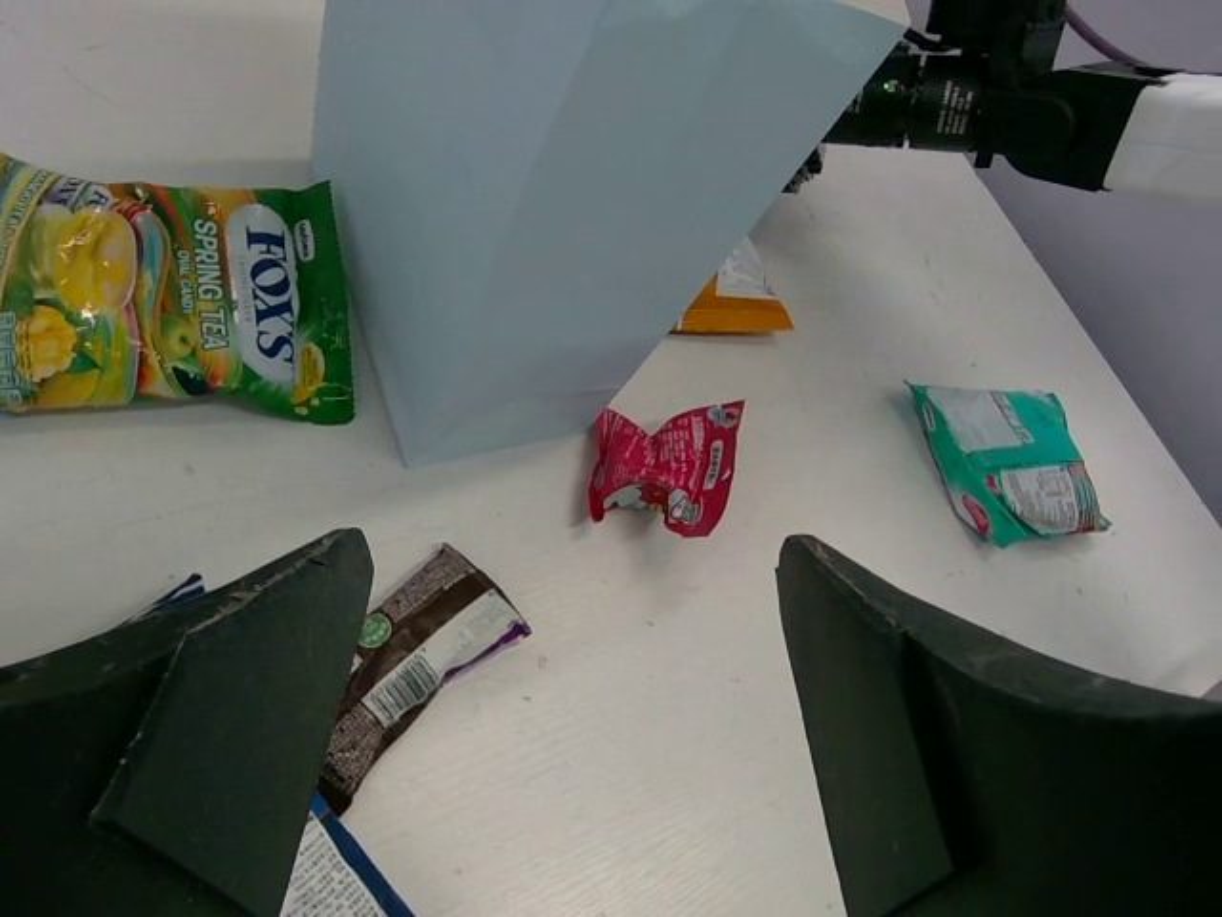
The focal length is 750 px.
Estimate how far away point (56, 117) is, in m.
0.398
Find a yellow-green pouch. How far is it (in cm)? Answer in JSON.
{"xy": [165, 287], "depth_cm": 34.1}
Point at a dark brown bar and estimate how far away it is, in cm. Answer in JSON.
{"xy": [413, 660], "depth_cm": 32.6}
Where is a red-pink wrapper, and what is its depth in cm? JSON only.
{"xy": [669, 465], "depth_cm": 41.7}
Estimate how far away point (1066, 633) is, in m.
0.528
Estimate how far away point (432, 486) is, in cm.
39.1
